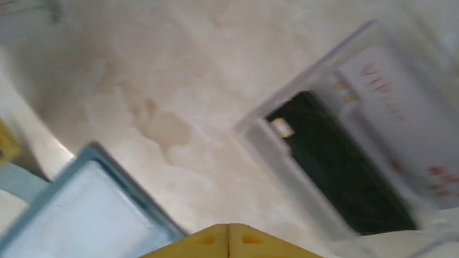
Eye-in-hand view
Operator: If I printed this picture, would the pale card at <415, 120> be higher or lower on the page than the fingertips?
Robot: higher
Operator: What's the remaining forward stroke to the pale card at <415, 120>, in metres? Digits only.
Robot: 0.06
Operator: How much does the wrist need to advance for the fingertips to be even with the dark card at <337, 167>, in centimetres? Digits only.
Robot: 6
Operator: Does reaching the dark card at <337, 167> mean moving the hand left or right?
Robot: right
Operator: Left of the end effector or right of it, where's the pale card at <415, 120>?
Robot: right
